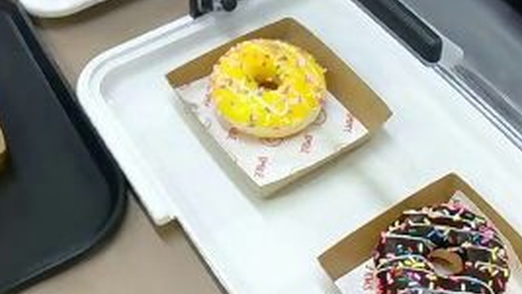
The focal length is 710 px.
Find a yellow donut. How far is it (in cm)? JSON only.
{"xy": [266, 81], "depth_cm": 58.8}
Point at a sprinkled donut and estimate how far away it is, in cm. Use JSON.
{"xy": [440, 257], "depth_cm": 45.7}
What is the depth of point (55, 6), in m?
0.681
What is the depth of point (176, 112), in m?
0.607
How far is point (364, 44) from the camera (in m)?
0.611
